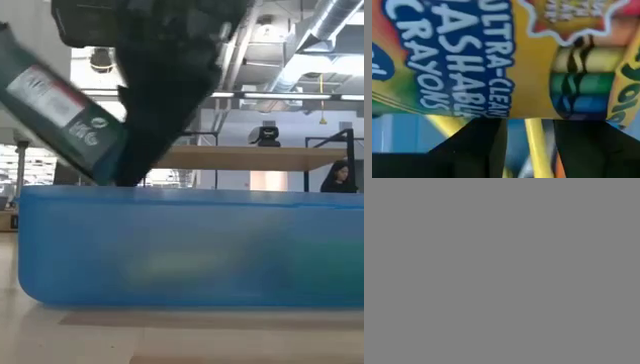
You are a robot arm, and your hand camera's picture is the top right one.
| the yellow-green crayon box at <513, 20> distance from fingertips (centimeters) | 6 |
